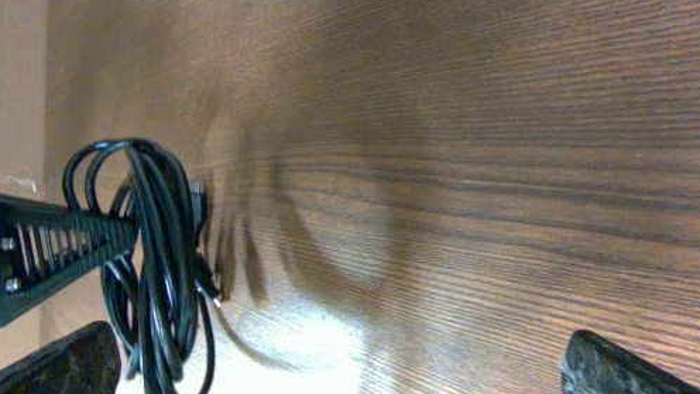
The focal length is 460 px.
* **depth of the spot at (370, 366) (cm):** 23
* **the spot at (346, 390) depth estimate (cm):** 24
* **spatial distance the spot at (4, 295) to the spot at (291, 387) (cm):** 16
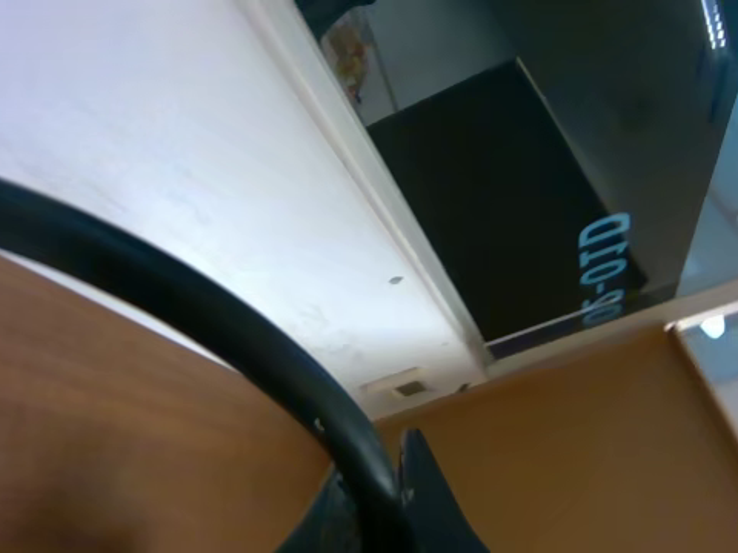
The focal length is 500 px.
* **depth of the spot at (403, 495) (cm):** 7
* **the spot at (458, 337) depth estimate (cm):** 93
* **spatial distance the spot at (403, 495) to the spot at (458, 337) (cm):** 88
